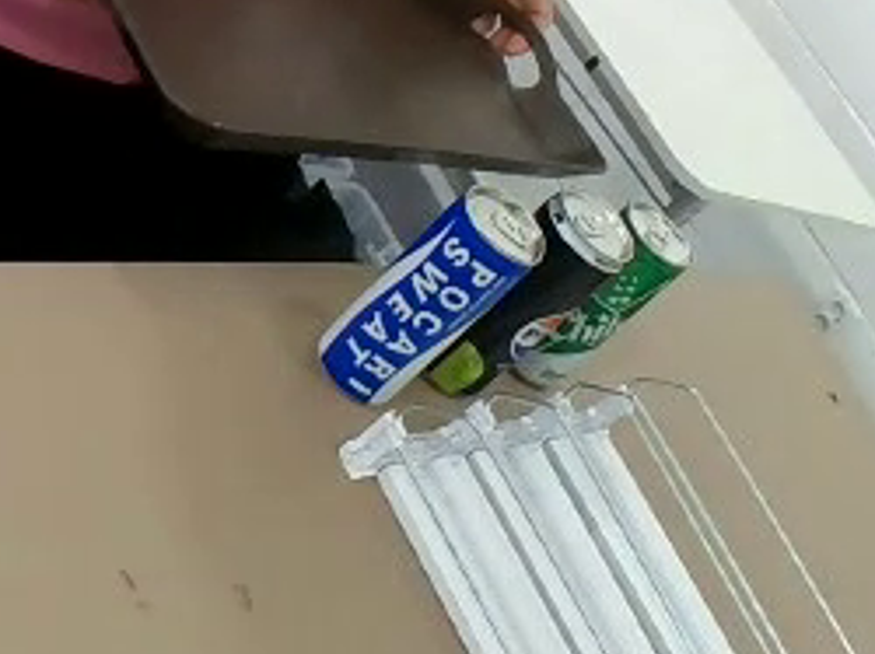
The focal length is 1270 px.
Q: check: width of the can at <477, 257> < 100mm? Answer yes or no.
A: Yes
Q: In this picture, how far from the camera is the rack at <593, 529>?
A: 755mm
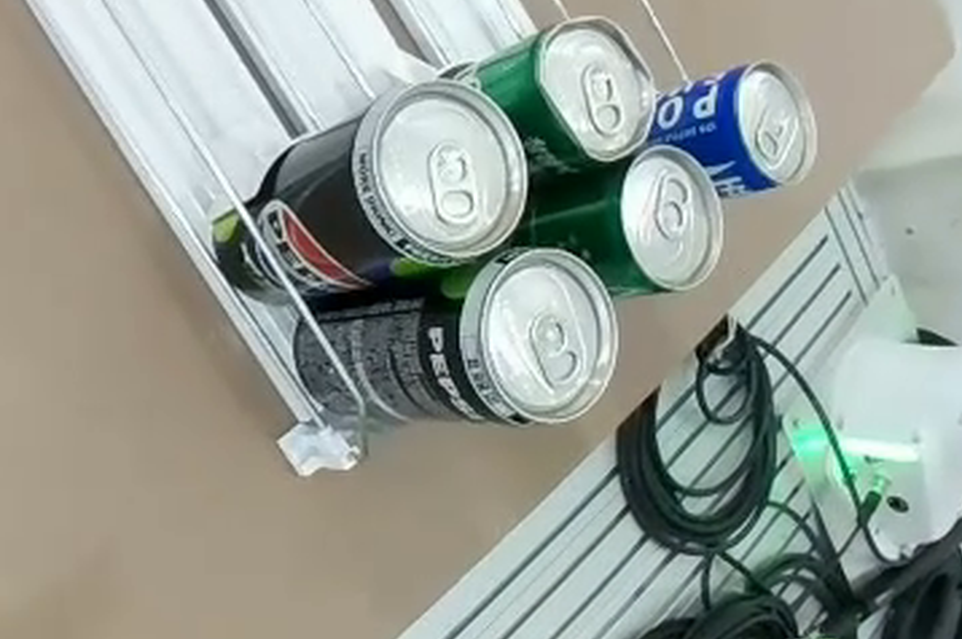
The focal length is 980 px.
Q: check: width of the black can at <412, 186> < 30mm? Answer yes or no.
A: No
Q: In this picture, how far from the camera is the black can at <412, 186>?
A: 273mm
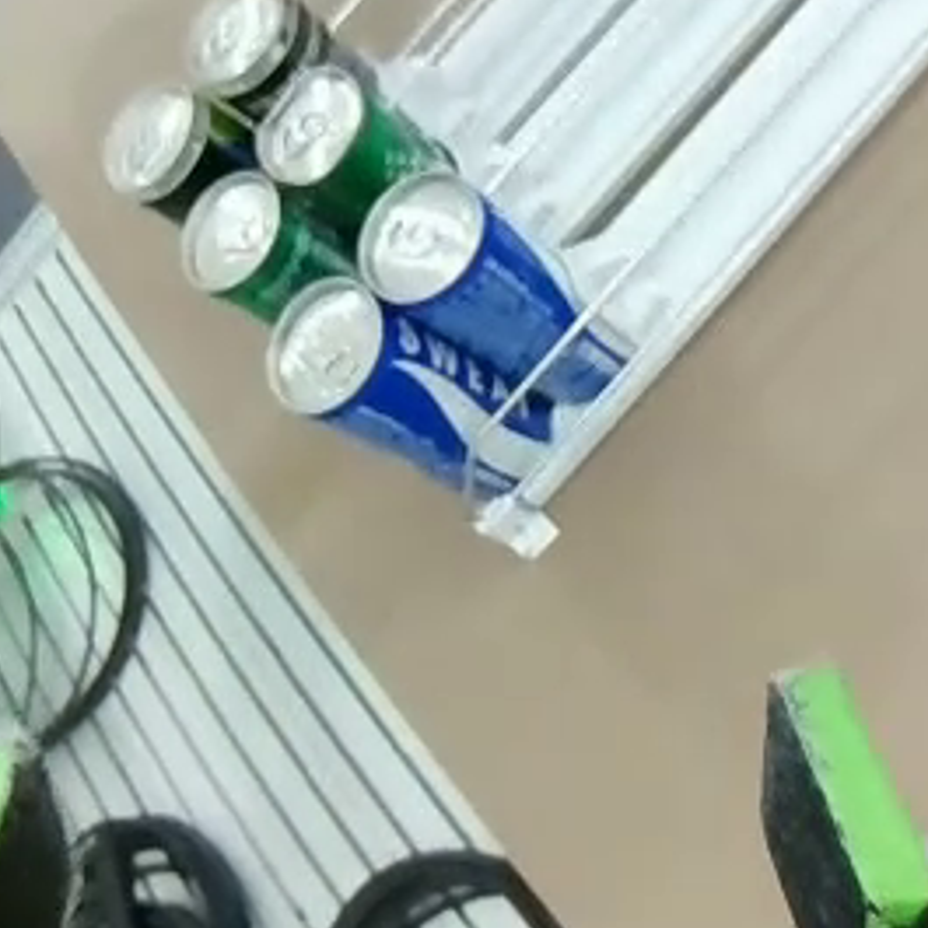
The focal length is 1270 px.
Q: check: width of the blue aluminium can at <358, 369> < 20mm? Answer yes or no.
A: No
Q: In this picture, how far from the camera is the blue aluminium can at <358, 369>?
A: 440mm
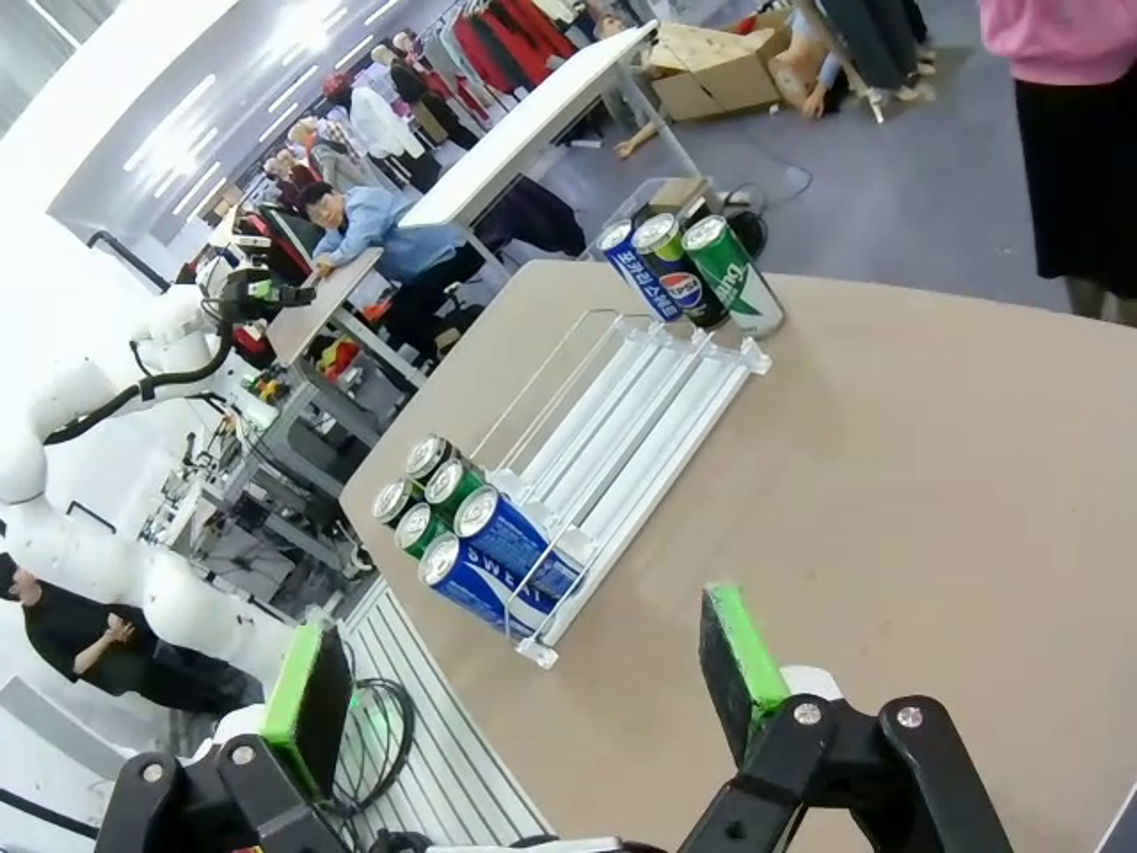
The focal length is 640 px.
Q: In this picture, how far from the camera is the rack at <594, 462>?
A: 713mm
